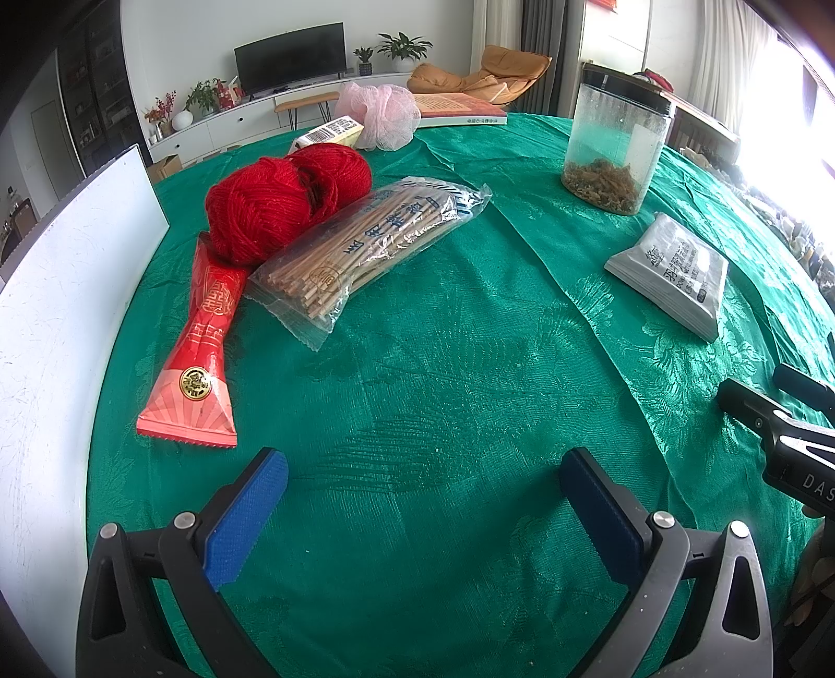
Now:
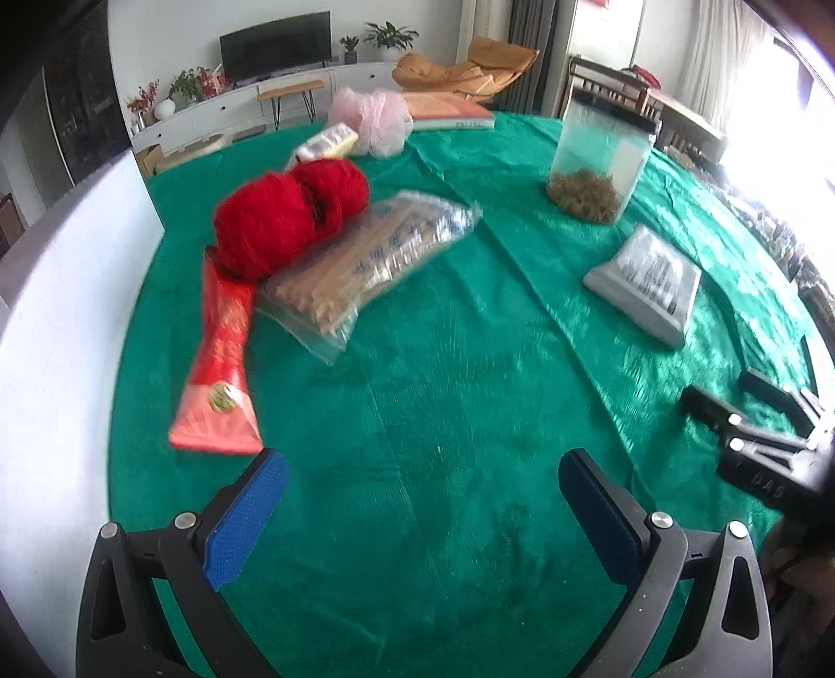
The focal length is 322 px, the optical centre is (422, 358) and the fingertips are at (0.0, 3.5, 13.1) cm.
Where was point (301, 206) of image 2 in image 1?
[295, 188]
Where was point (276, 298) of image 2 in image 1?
[267, 283]
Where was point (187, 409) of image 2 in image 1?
[157, 394]
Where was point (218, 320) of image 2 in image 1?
[201, 304]
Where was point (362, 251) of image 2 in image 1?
[358, 231]
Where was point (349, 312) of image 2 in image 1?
[340, 294]
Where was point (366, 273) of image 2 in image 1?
[360, 252]
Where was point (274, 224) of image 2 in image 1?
[266, 205]
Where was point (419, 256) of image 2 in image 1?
[421, 235]
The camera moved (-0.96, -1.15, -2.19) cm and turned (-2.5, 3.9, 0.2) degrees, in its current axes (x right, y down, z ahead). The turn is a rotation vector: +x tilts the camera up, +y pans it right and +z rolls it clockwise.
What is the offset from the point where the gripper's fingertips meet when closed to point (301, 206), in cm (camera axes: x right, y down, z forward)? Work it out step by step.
In image 1: (295, 188)
Lens distortion: too large to triangulate
Depth ≈ 16.1 cm
Right of the camera ≈ -7.0 cm
Down from the camera ≈ -8.8 cm
From the fingertips = (right, down, depth) - fingertips = (-7.0, -8.8, 16.1) - (0.0, 3.5, 13.1) = (-7.0, -12.3, 3.0) cm
Is that point where the fingertips would close? no
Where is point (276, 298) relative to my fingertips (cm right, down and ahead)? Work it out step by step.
In image 1: (267, 283)
Lens distortion: too large to triangulate
Depth ≈ 16.3 cm
Right of the camera ≈ -8.1 cm
Down from the camera ≈ -3.3 cm
From the fingertips = (right, down, depth) - fingertips = (-8.1, -3.3, 16.3) - (0.0, 3.5, 13.1) = (-8.1, -6.8, 3.2) cm
Is that point where the fingertips would close? no
